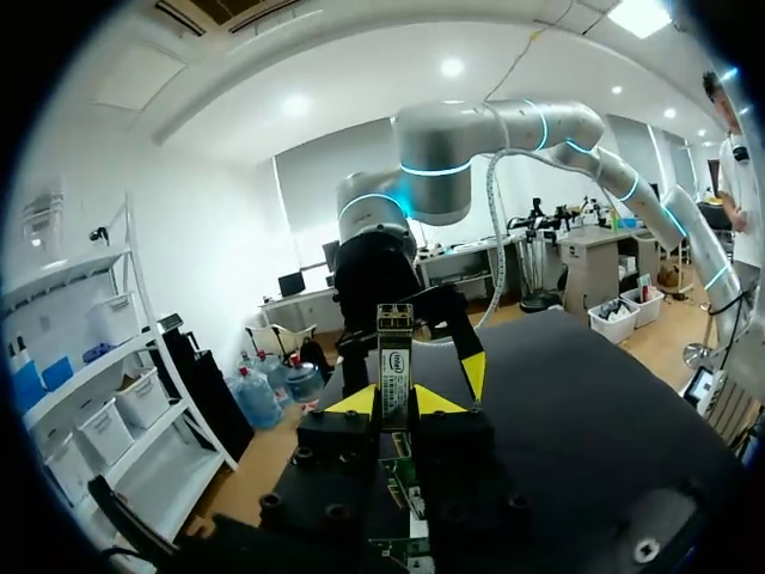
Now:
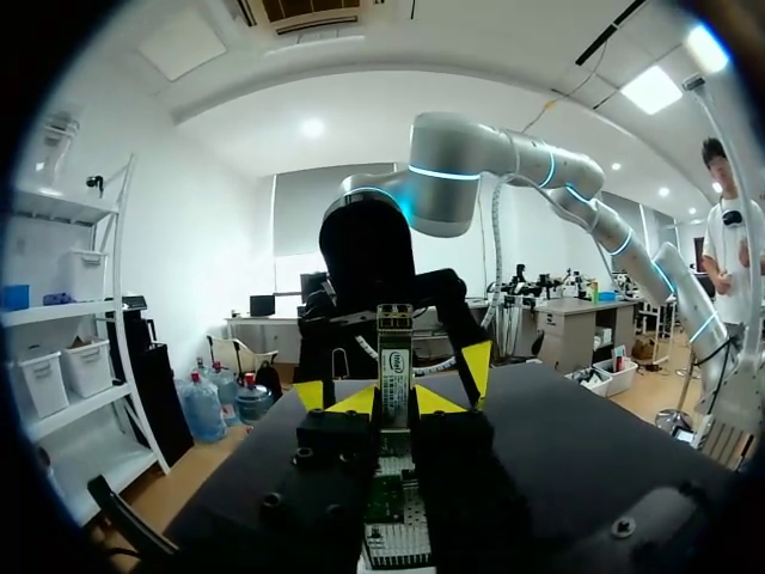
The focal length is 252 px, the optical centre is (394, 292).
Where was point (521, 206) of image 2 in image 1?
hidden
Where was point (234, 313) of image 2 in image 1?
[266, 299]
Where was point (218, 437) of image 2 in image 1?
[275, 421]
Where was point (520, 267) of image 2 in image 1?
[536, 200]
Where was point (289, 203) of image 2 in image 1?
[296, 179]
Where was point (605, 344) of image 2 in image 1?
[630, 273]
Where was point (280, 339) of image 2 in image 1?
[315, 311]
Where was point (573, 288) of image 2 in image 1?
[592, 216]
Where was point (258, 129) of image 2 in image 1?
[243, 122]
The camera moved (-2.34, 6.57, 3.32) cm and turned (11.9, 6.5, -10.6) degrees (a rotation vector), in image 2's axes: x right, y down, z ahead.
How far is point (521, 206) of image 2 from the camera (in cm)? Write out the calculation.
In image 1: hidden, so can't triangulate
Depth by eye ≈ 281.9 cm
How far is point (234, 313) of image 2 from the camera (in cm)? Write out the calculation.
In image 1: (266, 299)
Lens distortion: too large to triangulate
Depth by eye ≈ 242.5 cm
